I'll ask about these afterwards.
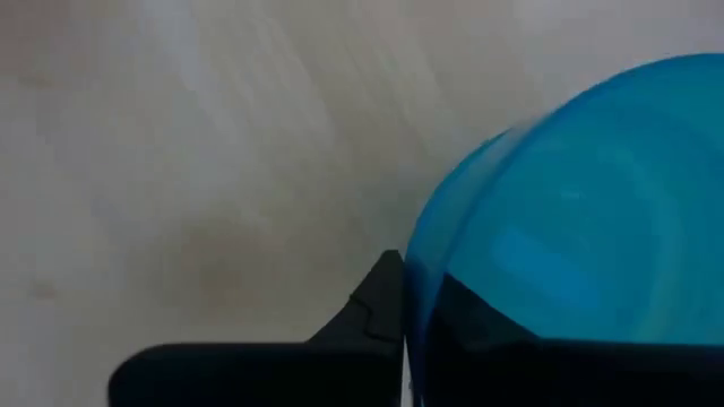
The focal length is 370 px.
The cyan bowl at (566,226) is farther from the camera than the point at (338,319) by 7.2 cm.
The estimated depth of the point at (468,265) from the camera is 13.9 cm.
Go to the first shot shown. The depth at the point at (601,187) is 13.5 cm.
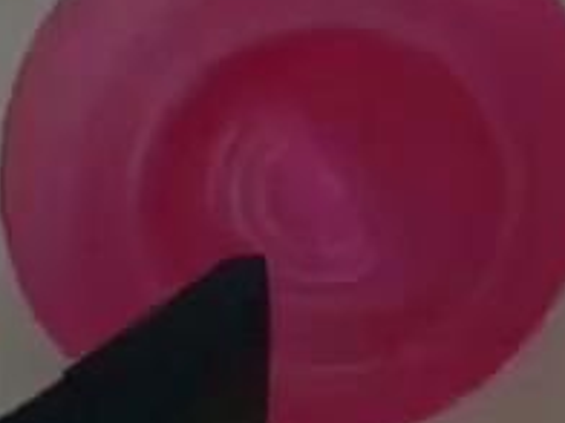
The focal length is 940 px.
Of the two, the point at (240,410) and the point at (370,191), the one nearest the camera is the point at (240,410).
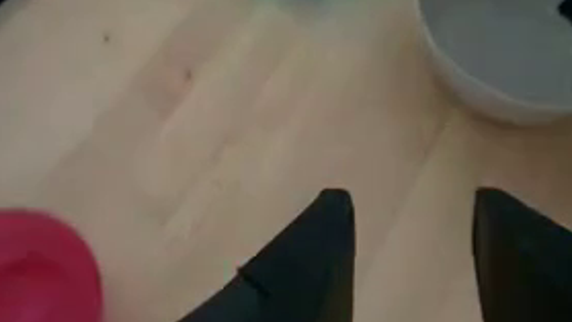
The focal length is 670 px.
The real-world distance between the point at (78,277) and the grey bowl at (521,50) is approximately 34.8 cm.
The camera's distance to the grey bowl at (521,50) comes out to 49.0 cm.
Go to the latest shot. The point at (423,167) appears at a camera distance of 45.3 cm.
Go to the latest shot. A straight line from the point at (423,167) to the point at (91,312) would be 22.8 cm long.
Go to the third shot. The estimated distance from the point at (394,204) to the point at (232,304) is 38.1 cm.
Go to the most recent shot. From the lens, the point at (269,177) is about 45.5 cm away.
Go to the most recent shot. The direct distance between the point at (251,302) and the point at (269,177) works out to 38.5 cm.
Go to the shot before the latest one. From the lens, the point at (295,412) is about 19.9 cm away.
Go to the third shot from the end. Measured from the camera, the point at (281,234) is 13.5 cm away.
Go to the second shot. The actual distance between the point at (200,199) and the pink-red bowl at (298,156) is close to 2.5 cm.
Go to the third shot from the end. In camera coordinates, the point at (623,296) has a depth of 14.3 cm.
